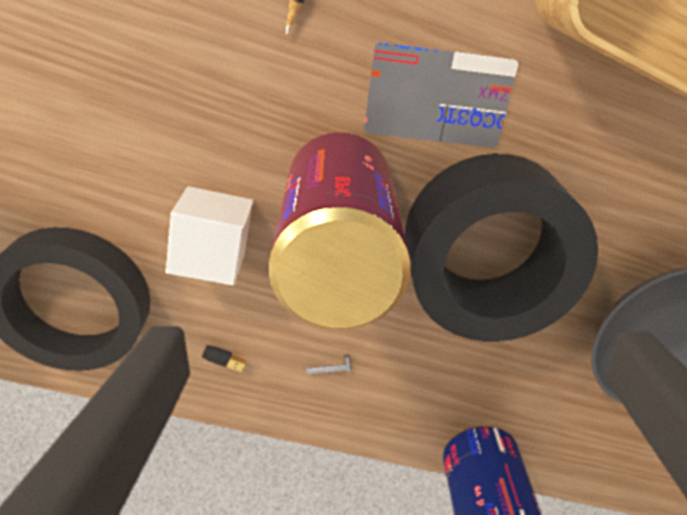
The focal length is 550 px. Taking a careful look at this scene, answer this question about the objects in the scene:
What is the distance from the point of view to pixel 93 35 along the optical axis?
0.32 metres

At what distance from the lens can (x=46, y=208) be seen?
371 mm

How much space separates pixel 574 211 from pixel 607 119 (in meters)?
0.07

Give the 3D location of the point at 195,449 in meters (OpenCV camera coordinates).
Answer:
(-0.439, 0.571, 1.657)

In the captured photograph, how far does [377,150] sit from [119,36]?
0.16m

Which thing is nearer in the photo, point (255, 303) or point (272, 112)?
point (272, 112)

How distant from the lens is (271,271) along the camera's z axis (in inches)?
10.10

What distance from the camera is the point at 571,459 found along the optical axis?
0.49 meters

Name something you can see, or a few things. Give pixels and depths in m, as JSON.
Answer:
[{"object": "hex key", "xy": [332, 366], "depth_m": 0.435}, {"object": "card", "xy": [438, 95], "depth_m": 0.334}, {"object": "can", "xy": [339, 235], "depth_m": 0.244}, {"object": "plug", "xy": [222, 358], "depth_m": 0.421}, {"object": "block", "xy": [208, 235], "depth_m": 0.333}]

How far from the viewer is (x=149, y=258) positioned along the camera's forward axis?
0.39m

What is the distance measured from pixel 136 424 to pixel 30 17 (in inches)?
11.52

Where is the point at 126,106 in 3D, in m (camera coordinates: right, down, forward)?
(-0.131, -0.091, 0.338)

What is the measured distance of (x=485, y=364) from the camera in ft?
1.44

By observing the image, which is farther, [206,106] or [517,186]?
[206,106]

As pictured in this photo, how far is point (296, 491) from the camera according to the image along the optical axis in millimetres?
1753

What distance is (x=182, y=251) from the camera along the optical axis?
33.8cm

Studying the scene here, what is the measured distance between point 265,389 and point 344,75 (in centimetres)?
25.5

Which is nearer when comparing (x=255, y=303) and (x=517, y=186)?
(x=517, y=186)
